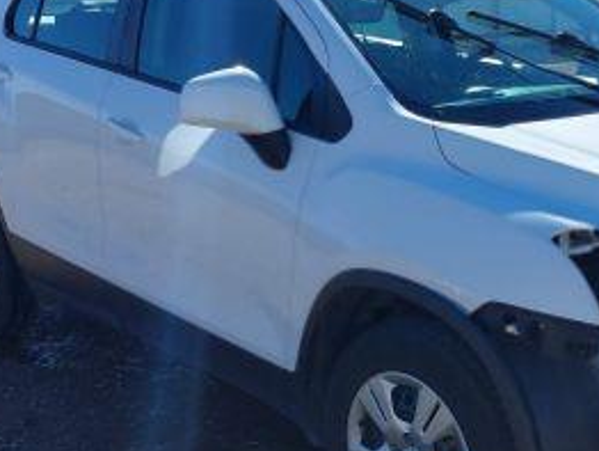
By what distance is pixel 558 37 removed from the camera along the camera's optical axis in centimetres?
421

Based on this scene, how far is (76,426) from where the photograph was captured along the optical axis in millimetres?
4796

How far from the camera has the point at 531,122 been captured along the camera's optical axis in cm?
349

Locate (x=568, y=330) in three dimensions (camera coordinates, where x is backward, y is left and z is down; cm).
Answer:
(-297, -68, 26)

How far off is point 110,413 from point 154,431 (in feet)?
0.92

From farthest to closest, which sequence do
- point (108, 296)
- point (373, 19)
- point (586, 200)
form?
point (108, 296) > point (373, 19) > point (586, 200)

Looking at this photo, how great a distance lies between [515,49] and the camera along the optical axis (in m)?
4.02

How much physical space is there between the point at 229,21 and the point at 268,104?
0.67 metres

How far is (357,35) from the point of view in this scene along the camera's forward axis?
377cm

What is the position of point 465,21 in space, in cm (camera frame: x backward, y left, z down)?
(-407, -57, -70)

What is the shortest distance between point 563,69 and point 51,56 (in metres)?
2.11

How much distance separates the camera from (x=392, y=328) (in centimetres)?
340

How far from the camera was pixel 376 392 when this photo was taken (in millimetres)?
3456

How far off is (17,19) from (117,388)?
5.39 ft

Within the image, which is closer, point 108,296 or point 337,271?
point 337,271

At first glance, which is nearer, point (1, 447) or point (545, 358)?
point (545, 358)

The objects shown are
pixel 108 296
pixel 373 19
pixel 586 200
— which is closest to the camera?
pixel 586 200

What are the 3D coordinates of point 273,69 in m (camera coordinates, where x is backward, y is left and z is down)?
(-3.90, 0.08, -0.50)

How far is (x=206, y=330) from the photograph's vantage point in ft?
13.5

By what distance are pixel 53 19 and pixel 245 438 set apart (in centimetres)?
189

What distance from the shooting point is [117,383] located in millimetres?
5227

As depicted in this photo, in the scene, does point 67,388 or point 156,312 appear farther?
point 67,388
